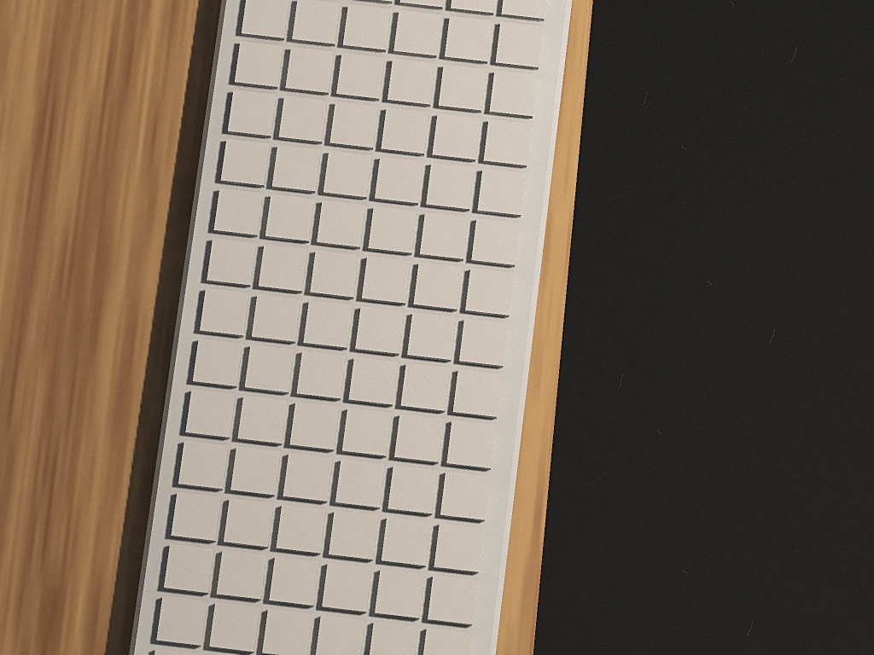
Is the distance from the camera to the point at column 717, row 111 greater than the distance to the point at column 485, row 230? yes
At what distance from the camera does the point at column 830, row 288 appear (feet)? 6.8 ft
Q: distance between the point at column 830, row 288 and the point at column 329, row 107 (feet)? 2.9 ft
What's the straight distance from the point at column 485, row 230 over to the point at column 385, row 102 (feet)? 0.2 ft
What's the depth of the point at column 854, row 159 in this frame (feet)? 6.9 ft
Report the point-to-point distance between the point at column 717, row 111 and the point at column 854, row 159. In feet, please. 0.3 ft
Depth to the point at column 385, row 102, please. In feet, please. 4.1 ft
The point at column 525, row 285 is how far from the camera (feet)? 4.0 ft
